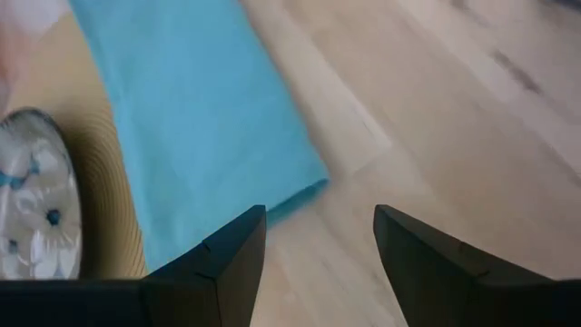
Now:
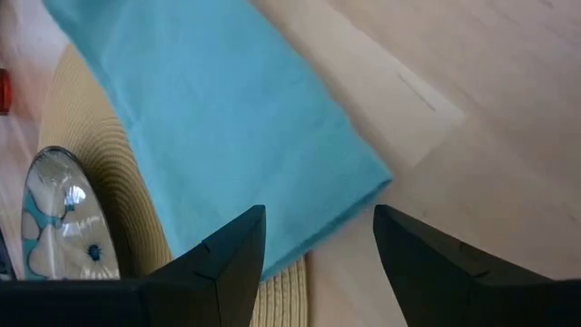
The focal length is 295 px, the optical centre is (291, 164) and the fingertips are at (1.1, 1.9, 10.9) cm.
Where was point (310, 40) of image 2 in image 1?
[288, 64]
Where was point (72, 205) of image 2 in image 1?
[37, 168]
